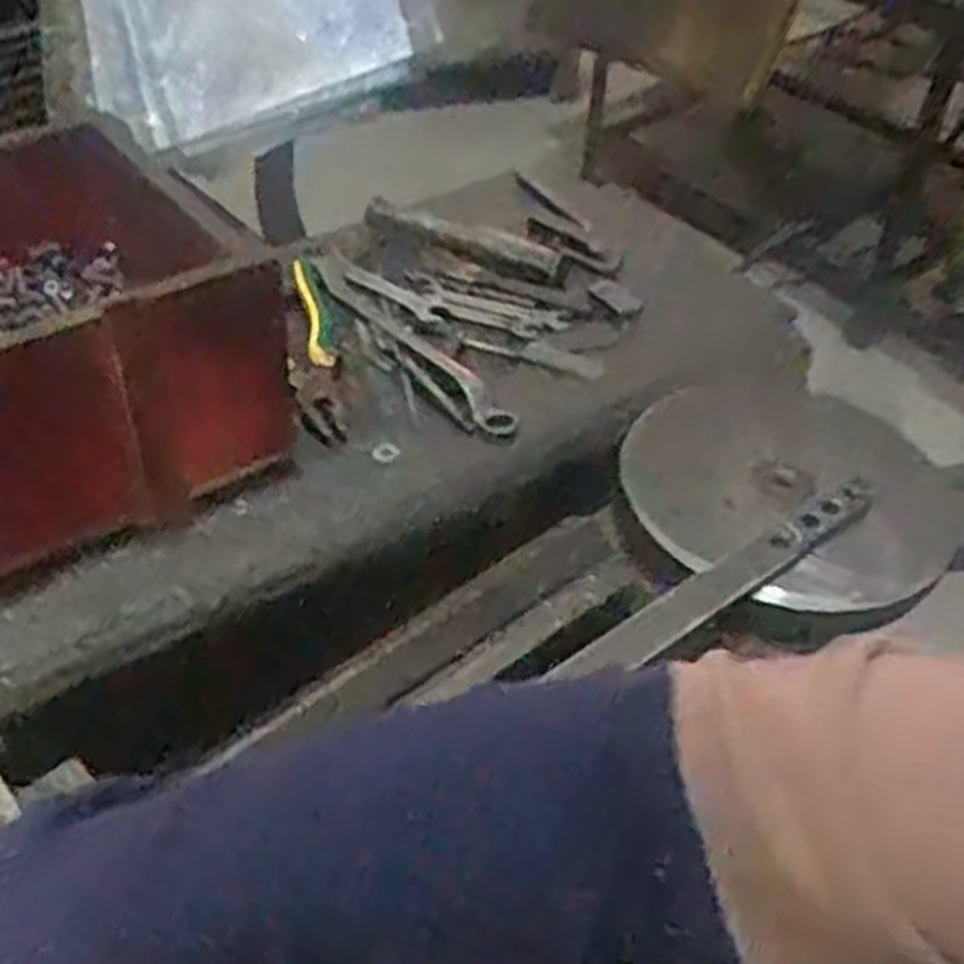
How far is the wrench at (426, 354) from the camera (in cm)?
84.9
